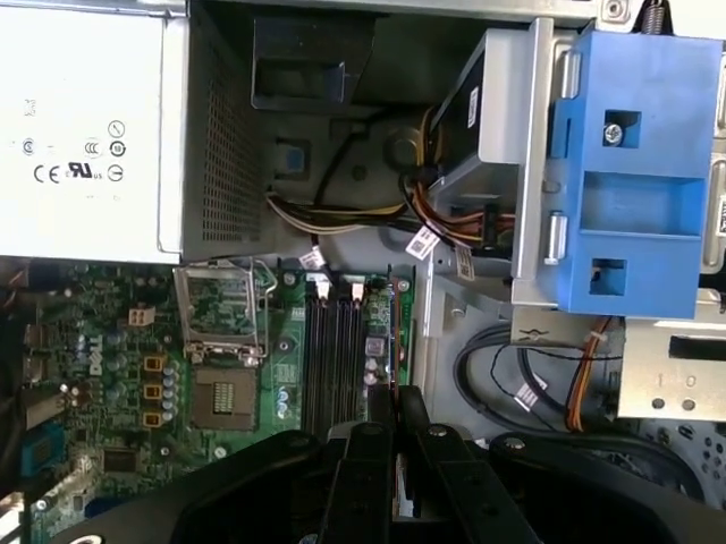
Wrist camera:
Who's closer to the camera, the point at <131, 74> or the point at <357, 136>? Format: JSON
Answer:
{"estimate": "point at <131, 74>"}
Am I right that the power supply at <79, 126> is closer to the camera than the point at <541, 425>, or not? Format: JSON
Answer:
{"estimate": true}
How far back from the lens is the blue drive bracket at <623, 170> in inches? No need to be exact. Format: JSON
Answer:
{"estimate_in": 5}
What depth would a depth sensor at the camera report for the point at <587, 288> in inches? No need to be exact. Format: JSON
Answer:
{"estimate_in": 5}
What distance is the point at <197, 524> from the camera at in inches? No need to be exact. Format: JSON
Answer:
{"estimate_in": 3}
